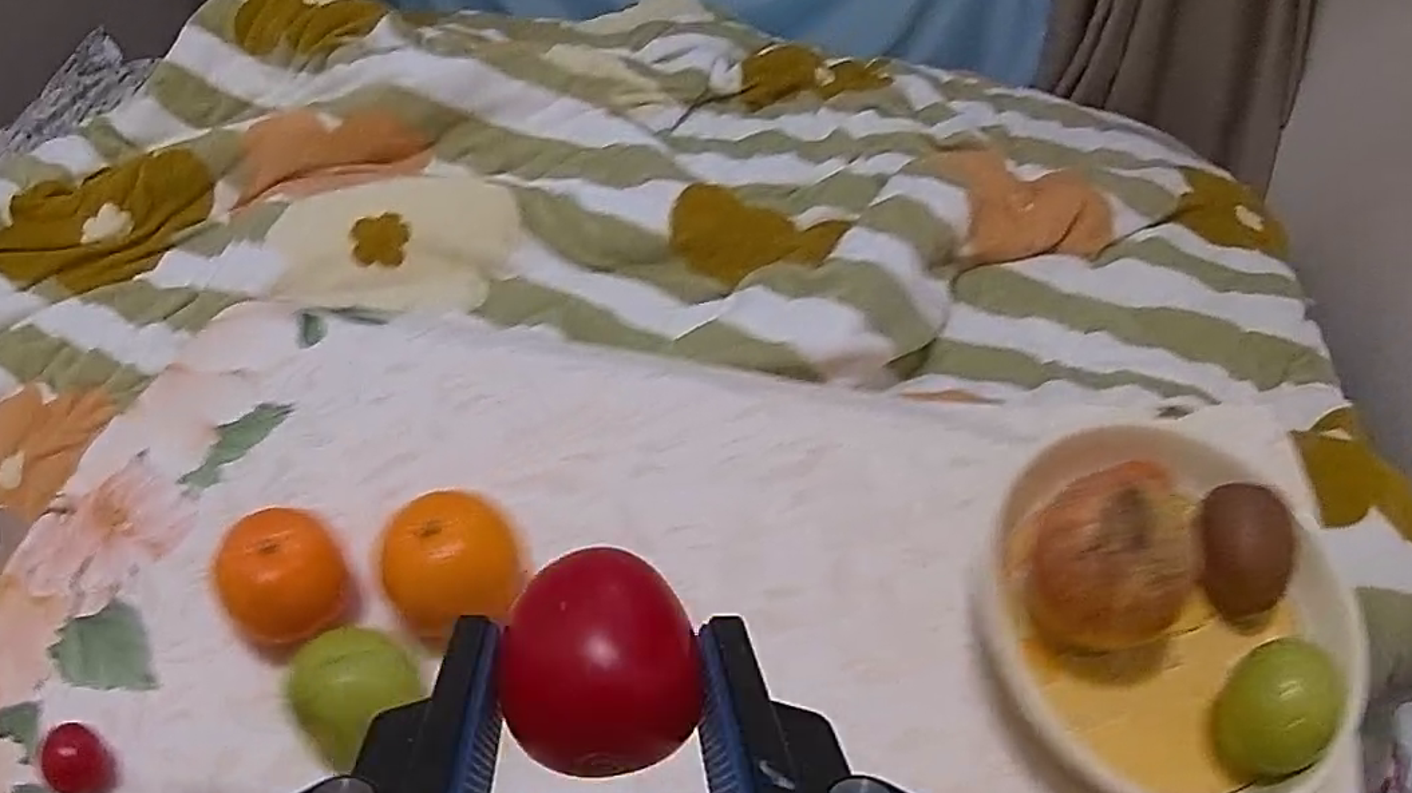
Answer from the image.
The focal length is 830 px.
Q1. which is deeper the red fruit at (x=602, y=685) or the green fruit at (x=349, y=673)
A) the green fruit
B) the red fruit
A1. A

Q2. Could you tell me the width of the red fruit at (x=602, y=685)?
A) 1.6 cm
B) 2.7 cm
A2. B

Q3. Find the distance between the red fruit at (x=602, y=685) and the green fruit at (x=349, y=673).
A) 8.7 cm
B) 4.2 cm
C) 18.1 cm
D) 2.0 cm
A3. C

